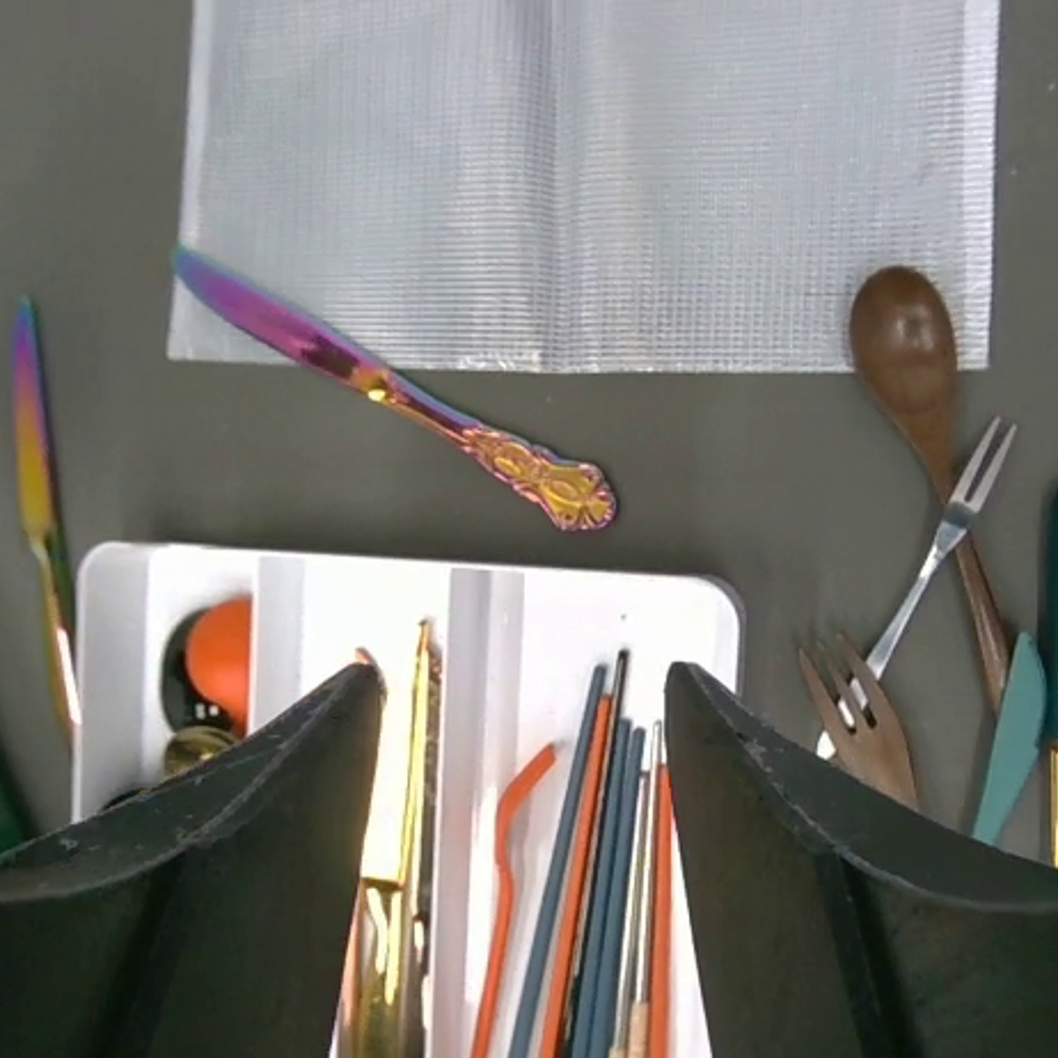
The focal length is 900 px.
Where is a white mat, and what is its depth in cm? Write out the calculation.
Pixel: (589, 184)
Edge pixels: (184, 186), (992, 186)
Size in the image = 992 − 184 = 808 px
Physical size ≈ 32.2 cm
Distance from the camera = focal length × physical size / size in the image = 900 × 32.2 / 808 = 35.9 cm
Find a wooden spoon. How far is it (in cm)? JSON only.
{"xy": [910, 344], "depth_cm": 29.3}
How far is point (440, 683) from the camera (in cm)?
35.5
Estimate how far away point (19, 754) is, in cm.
42.0
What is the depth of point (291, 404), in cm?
37.6
